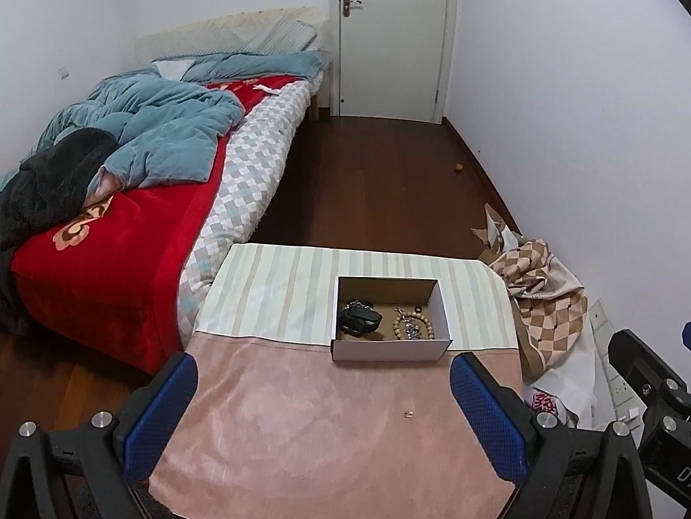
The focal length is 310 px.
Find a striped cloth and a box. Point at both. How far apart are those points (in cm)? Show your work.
Striped cloth: pixel (268, 291), depth ≈ 56.6 cm
Box: pixel (388, 293), depth ≈ 52.4 cm
Difference in the image plane ≈ 21.5 cm
Depth difference = 56.6 - 52.4 = 4.2 cm
Straight-line distance = sqrt(difference in the image plane^2 + depth difference^2) = sqrt(21.5^2 + 4.2^2) = 21.9 cm
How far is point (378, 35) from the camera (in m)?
1.781
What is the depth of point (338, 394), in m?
0.433
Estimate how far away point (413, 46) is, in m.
1.802
